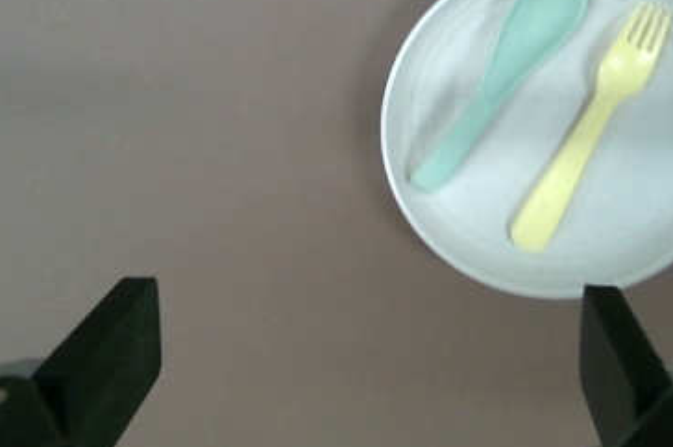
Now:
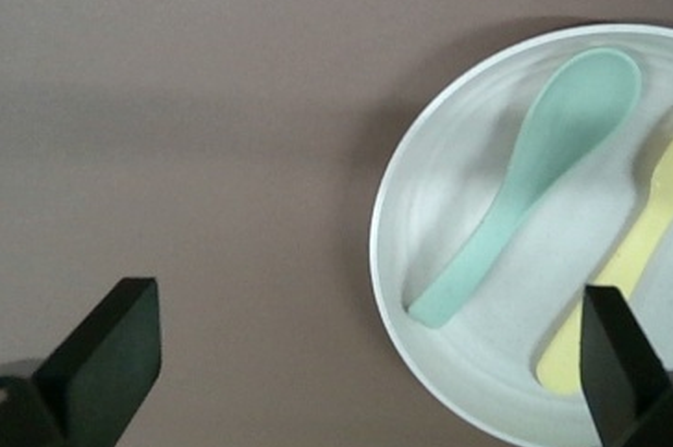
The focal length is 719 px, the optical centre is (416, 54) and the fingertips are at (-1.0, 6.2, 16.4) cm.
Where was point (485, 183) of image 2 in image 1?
[469, 77]
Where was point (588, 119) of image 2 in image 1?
[548, 27]
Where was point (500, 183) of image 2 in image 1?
[480, 78]
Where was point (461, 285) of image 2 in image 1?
[451, 157]
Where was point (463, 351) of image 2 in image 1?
[452, 216]
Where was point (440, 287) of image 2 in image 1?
[434, 162]
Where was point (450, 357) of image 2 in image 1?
[442, 220]
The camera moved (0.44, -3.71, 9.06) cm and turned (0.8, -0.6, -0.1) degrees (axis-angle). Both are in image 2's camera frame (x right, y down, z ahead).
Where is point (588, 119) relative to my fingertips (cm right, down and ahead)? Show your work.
Match in image 1: (548, 27)
Lens distortion: small
With the camera's turn undone = (548, 27) rotated by (-0.8, 0.6, 0.1) degrees = (556, 37)
Shift in y = 37 - 119 = -82 px
Pixels from centre = 37 - 54 = -17 px
Depth = (focal length * move down - pixels from centre * move ahead) / shift = (719 * (-3.71) - (-17) * 9.06) / (-82) = (-2667.49 - (-154.02)) / (-82) = -2513.47 / (-82) = 30.7 cm
Right of the camera = (x - centre x) * depth / focal length = (588 - 416) * 30.7 / 719 = 7.3 cm
Down from the camera = (y - centre y) * depth / focal length = (119 - 54) * 30.7 / 719 = 2.8 cm
From the fingertips = (right, down, depth) - fingertips = (7.3, 2.8, 30.7) - (-1.0, 6.2, 16.4) = (8.3, -3.4, 14.3) cm
Between the fingers? no
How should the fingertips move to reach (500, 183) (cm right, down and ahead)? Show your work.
Match in image 1: (480, 78)
Lens distortion: small
With the camera's turn undone = (480, 78) rotated by (-0.8, 0.6, 0.1) degrees = (488, 88)
Shift in y = 88 - 183 = -95 px
Pixels from centre = 88 - 54 = 34 px
Depth = (focal length * move down - pixels from centre * move ahead) / shift = (719 * (-3.71) - 34 * 9.06) / (-95) = (-2667.49 - 308.04) / (-95) = -2975.53 / (-95) = 31.3 cm
Right of the camera = (x - centre x) * depth / focal length = (500 - 416) * 31.3 / 719 = 3.7 cm
Down from the camera = (y - centre y) * depth / focal length = (183 - 54) * 31.3 / 719 = 5.6 cm
From the fingertips = (right, down, depth) - fingertips = (3.7, 5.6, 31.3) - (-1.0, 6.2, 16.4) = (4.7, -0.6, 14.9) cm
Between the fingers? no
